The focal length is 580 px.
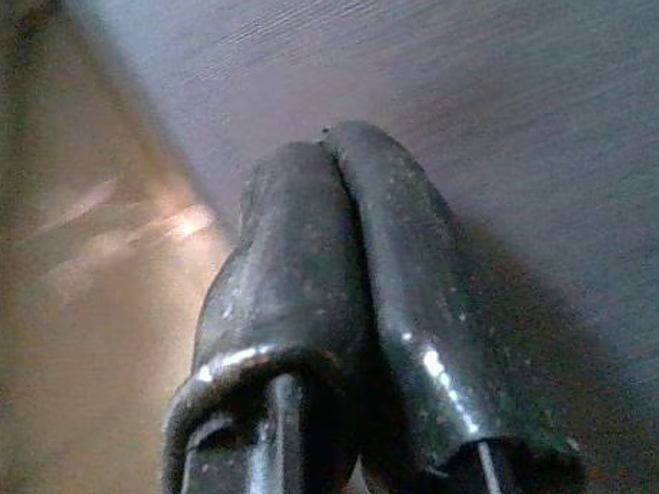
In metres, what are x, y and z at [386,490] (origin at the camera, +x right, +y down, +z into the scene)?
(0.006, 0.026, 0.061)

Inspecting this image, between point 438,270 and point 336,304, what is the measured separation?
0.47 inches

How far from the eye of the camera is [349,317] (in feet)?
0.18

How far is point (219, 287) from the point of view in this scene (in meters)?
0.06

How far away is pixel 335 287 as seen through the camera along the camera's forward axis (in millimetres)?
57

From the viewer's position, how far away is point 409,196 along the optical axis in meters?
0.07

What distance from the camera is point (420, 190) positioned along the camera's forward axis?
6.9cm

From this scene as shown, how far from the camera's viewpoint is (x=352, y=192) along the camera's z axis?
7.0 cm

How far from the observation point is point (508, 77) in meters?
0.10

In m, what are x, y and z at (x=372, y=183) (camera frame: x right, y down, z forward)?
(0.005, -0.008, 0.068)

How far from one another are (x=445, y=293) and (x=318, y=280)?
0.043 ft

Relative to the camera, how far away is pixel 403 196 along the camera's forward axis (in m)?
0.07

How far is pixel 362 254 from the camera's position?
0.206ft

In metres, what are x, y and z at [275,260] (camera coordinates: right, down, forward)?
(-0.006, 0.001, 0.059)
